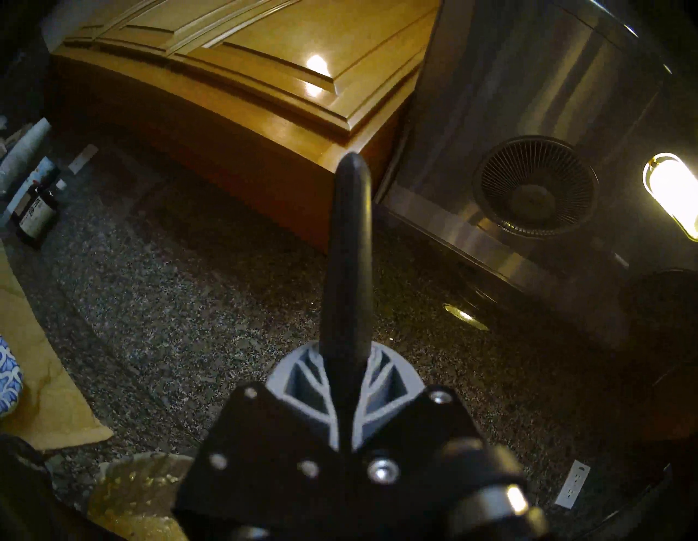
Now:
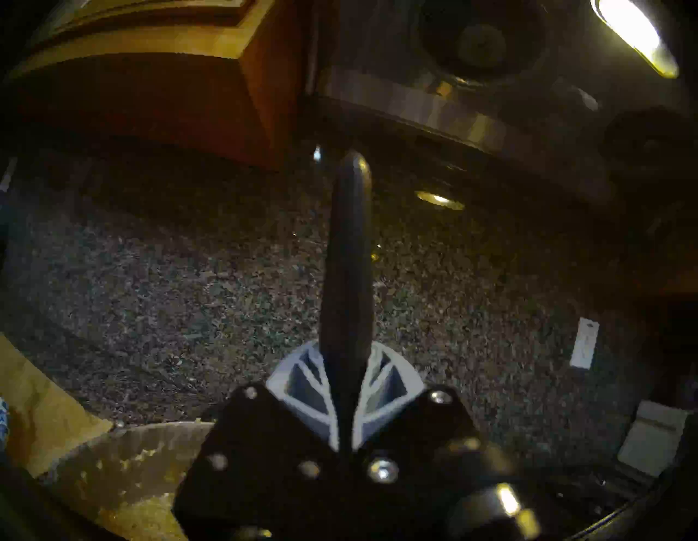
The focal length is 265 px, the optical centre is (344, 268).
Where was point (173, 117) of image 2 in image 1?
[262, 190]
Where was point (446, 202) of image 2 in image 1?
[471, 320]
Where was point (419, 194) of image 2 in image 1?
[447, 307]
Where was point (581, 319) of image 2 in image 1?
[575, 461]
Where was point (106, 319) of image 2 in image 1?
[132, 333]
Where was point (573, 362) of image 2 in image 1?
[557, 501]
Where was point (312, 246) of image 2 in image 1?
hidden
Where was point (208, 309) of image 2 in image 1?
[230, 360]
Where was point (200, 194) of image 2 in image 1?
[260, 256]
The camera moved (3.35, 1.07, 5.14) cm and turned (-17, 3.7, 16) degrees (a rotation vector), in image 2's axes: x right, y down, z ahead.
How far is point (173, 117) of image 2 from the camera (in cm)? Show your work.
Match in image 1: (262, 190)
Lens distortion: too large to triangulate
Depth by eye ≈ 38.7 cm
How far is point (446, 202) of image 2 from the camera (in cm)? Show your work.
Match in image 1: (471, 320)
Lens distortion: small
Corrected for the turn = (471, 320) rotated by (17, -3.7, -16) degrees = (450, 207)
Parallax in y = 207 − 202 = 5 px, too small to triangulate
Depth by eye ≈ 52.9 cm
